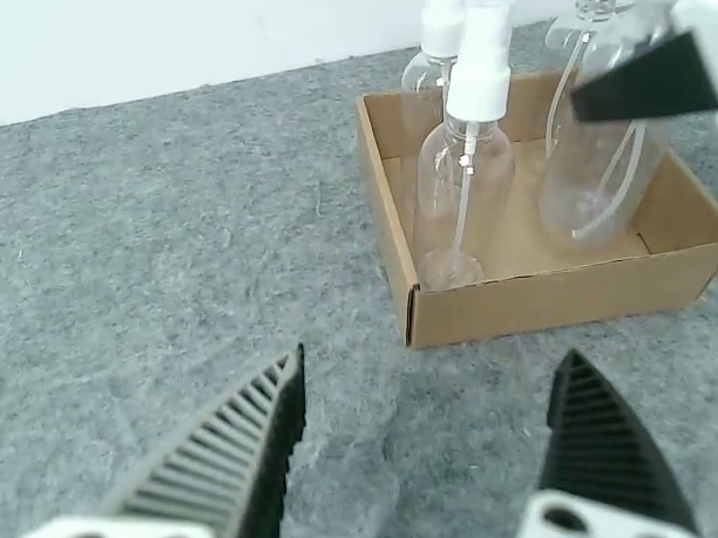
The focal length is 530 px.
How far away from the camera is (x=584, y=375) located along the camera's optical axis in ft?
0.38

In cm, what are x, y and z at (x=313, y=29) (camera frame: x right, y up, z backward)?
(-3.7, 19.4, -43.3)

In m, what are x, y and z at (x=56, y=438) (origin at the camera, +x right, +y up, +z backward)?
(-0.134, -0.076, -0.236)

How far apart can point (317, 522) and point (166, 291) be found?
145mm

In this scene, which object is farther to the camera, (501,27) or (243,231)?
(243,231)

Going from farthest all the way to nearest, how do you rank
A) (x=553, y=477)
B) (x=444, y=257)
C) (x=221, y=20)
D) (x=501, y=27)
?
(x=221, y=20) > (x=444, y=257) > (x=501, y=27) > (x=553, y=477)

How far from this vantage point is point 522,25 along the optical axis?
0.48m

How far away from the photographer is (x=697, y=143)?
33.9 centimetres

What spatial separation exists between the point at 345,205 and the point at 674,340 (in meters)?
0.18

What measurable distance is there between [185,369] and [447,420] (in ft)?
0.41

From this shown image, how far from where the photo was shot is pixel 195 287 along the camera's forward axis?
28.3cm

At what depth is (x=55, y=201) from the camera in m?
0.34

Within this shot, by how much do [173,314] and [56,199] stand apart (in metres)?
0.13

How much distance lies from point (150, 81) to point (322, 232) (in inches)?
9.26

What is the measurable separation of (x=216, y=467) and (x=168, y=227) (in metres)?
0.25

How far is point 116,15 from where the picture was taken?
0.39 metres

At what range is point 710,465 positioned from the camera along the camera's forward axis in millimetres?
206

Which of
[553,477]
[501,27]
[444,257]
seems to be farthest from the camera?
[444,257]

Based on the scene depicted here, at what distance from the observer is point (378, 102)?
12.93 inches

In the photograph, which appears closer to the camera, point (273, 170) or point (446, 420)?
point (446, 420)

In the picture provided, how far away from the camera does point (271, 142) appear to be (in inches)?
14.06

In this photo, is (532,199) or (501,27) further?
(532,199)

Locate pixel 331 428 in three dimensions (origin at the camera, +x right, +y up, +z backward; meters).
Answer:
(-0.012, -0.069, -0.228)
